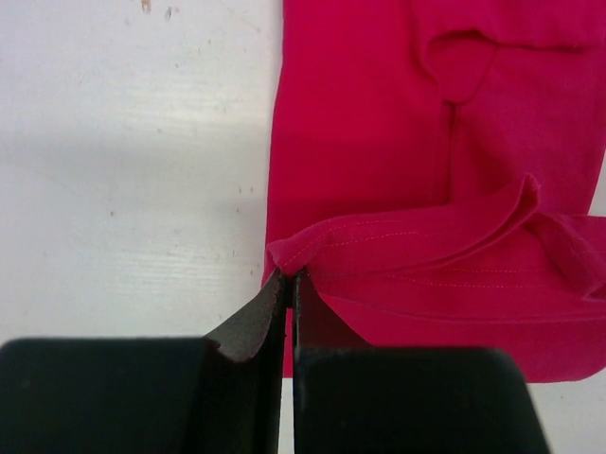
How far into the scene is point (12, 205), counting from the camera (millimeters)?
240 millimeters
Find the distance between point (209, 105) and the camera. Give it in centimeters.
23.4 centimeters
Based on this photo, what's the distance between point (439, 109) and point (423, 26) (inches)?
2.0 inches
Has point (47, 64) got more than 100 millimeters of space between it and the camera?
yes
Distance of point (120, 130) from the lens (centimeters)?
23.4 centimeters
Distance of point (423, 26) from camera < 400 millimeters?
yes
